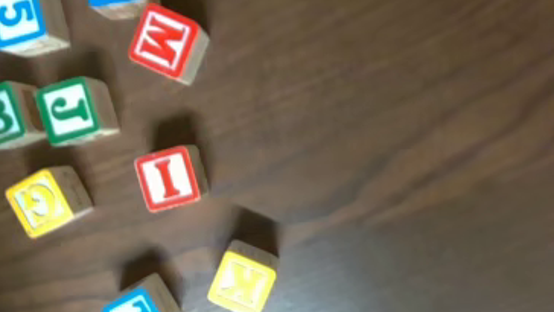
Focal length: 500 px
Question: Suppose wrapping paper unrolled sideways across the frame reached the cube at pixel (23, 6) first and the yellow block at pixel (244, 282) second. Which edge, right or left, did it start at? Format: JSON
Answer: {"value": "left"}

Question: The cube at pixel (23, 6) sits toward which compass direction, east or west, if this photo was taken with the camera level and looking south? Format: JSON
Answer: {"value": "east"}

